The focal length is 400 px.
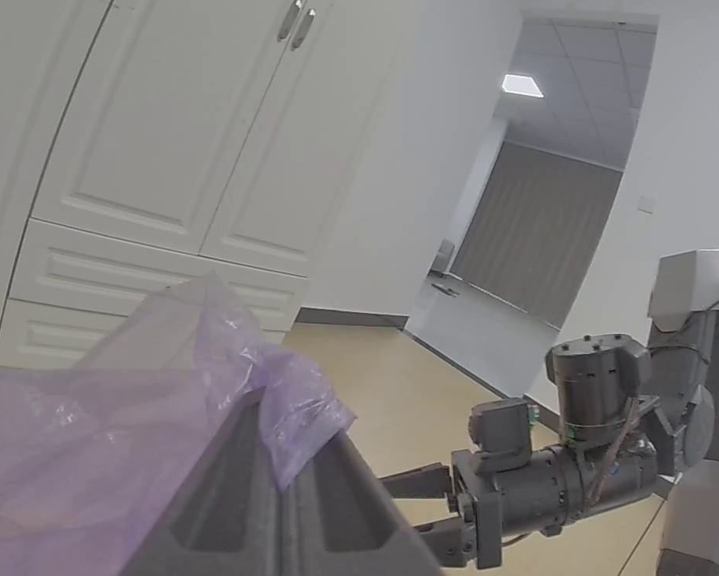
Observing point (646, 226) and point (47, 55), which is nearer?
point (47, 55)

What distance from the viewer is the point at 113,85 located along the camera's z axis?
59.2 centimetres

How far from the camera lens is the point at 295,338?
6.306ft

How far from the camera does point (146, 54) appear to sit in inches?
23.80

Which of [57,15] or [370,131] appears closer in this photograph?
[57,15]

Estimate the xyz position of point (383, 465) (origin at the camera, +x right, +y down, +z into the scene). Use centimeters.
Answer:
(8.7, 56.9, 129.6)

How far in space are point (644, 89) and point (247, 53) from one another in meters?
4.482

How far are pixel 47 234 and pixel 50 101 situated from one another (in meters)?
0.264

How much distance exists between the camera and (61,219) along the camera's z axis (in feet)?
2.119

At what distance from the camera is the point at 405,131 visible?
2.043 m

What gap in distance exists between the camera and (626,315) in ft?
6.668

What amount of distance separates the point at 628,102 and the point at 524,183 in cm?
197.3

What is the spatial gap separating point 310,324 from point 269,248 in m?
1.196

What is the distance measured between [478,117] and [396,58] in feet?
5.420

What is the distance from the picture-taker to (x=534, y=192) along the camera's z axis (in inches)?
223.79

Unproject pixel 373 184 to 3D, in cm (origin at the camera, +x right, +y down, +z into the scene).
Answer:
(7.8, -52.8, 204.5)

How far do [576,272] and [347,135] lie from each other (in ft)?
18.941

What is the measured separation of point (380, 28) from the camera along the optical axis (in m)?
0.964

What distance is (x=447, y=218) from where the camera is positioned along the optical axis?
2.697 m

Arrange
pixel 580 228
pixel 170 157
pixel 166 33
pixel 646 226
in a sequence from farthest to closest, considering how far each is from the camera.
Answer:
pixel 580 228
pixel 646 226
pixel 170 157
pixel 166 33

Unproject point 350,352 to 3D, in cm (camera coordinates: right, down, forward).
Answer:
(-4.2, 32.5, 209.0)

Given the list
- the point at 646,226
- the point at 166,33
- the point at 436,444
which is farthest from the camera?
the point at 646,226

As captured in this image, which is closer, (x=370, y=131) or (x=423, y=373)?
(x=370, y=131)
